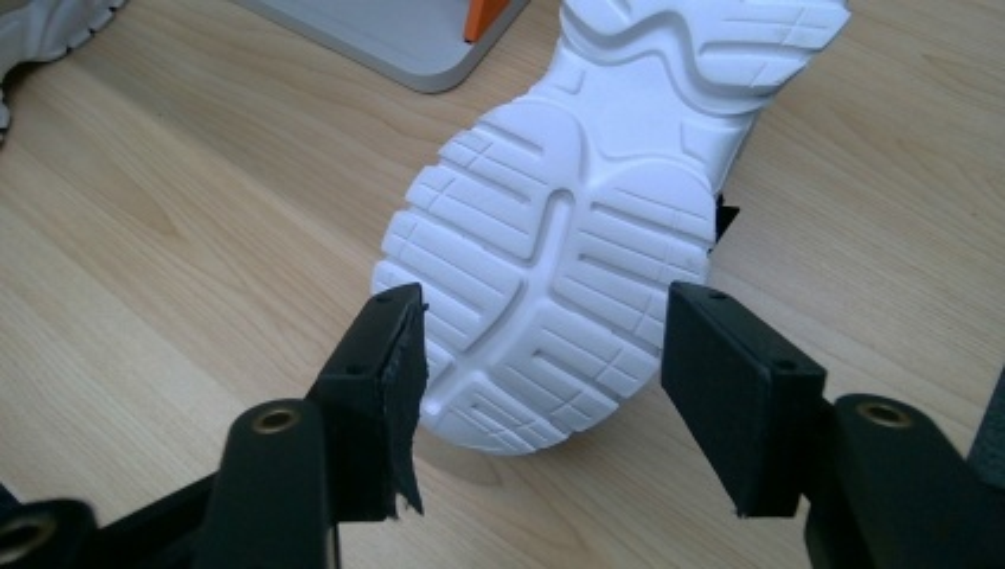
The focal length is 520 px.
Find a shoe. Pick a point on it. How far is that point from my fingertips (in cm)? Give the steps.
Where the fingertips would meet: pixel (542, 314), depth ≈ 11.2 cm
Shoe: pixel (548, 231), depth ≈ 16.2 cm
Forward = object depth - fingertip depth = 16.2 - 11.2 = 5.0 cm
Right of the fingertips ≈ 0.6 cm
Down from the fingertips ≈ -2.3 cm
Distance = sqrt(forward^2 + right^2 + down^2) = sqrt(5.0^2 + 0.6^2 + (-2.3)^2) = 5.5 cm
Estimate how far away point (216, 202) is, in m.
0.256
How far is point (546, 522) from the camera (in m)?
0.198
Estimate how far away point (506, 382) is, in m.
0.169
